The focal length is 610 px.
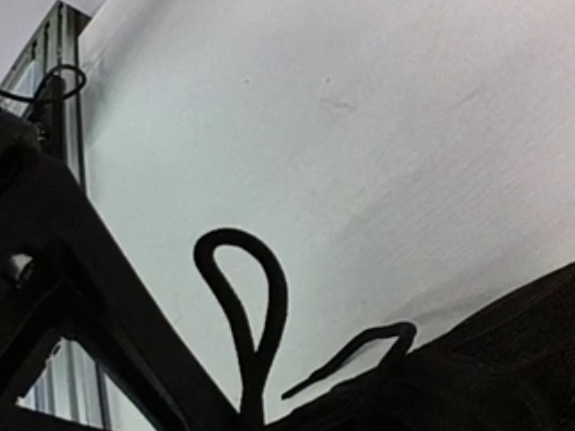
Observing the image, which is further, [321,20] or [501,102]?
[321,20]

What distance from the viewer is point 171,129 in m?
0.394

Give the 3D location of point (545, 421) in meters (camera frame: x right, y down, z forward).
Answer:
(0.050, 0.038, 0.106)

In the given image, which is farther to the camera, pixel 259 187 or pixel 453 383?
pixel 259 187

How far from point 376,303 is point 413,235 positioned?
0.099 ft

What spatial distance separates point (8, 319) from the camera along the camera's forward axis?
0.382ft

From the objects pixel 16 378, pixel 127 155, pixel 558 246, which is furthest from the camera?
pixel 127 155

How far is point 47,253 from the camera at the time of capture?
0.407 feet

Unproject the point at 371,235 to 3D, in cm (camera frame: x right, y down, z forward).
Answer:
(3.4, 0.8, 25.1)

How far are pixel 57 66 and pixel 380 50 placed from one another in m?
0.374

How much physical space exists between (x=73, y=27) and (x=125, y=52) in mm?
141

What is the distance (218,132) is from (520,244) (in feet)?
0.659

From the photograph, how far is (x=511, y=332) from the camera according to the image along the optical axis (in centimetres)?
13.6

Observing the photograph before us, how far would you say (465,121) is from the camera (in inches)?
9.31

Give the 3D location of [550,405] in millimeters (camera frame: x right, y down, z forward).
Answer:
(53, 36, 110)

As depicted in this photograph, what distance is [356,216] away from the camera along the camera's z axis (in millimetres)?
259

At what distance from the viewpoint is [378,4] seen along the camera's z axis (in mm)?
293

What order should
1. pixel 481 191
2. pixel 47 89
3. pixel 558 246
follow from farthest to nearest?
1. pixel 47 89
2. pixel 481 191
3. pixel 558 246

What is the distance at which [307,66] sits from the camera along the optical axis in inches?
12.44

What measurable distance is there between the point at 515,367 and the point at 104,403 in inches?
11.26

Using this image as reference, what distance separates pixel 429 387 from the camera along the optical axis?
13.5 centimetres

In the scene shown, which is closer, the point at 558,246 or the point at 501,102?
the point at 558,246

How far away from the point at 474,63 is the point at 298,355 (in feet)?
0.469
